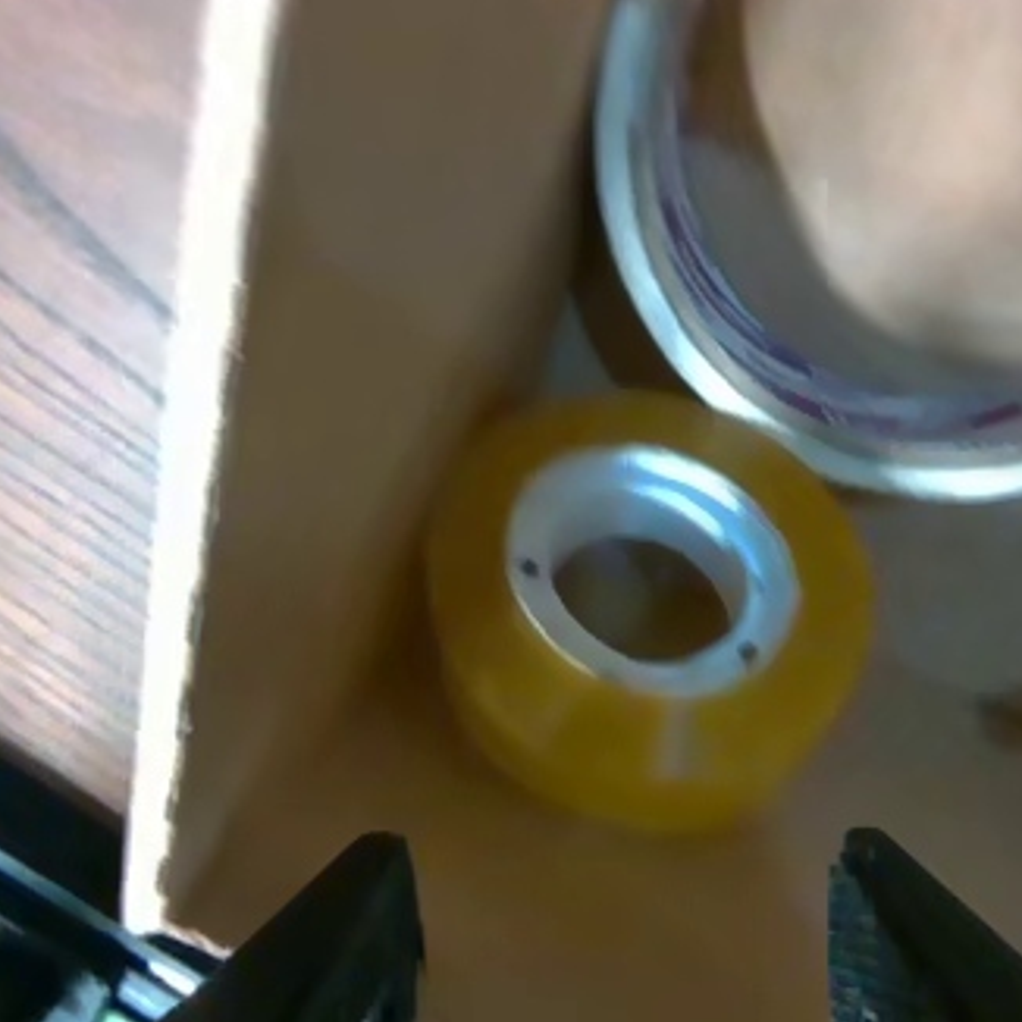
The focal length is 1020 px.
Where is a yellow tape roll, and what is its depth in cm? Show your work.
Pixel: (659, 741)
Opposite edges: (434, 527), (847, 693)
Span in the image = sqrt((847 - 434)**2 + (693 - 527)**2) = 445 px
Real span ~ 5.4 cm
Distance = focal length * real span / span in the image = 1020 * 5.4 / 445 = 12.4 cm
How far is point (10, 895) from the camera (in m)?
0.24
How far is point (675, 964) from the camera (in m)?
0.11
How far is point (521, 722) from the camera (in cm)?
11.7
